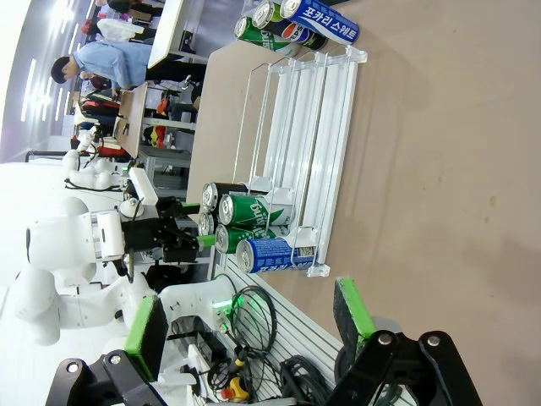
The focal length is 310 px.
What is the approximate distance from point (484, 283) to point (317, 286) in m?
0.300

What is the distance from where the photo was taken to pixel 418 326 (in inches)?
14.39

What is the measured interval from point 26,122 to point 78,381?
579.8 centimetres

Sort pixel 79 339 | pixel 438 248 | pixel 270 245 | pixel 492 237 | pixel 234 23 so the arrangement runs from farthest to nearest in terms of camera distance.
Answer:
pixel 234 23 → pixel 79 339 → pixel 270 245 → pixel 438 248 → pixel 492 237

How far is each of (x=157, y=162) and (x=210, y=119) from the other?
168.3cm

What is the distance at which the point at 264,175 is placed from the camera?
0.664 m

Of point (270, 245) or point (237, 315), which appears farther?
point (237, 315)

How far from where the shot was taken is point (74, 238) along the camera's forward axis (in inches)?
16.62

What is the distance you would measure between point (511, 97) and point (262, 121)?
527 millimetres

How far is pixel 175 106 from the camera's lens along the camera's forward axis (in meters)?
3.070

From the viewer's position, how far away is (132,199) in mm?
447

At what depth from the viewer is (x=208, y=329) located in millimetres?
1244

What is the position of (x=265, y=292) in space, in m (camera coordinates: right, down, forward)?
(-0.015, 0.254, 0.924)

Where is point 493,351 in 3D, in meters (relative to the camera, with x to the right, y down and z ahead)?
(0.268, 0.171, 0.272)

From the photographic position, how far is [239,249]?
47.9cm

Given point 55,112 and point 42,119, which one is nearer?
point 42,119

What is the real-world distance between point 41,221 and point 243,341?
2.590 ft

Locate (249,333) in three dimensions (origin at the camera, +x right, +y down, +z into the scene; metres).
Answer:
(-0.071, 0.420, 0.986)

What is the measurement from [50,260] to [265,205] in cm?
38.3

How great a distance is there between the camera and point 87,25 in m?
2.869

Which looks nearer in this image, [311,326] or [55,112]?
[311,326]

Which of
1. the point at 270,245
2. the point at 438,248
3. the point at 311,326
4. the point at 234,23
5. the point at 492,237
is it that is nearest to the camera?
the point at 492,237

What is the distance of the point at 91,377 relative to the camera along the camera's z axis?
0.083 meters
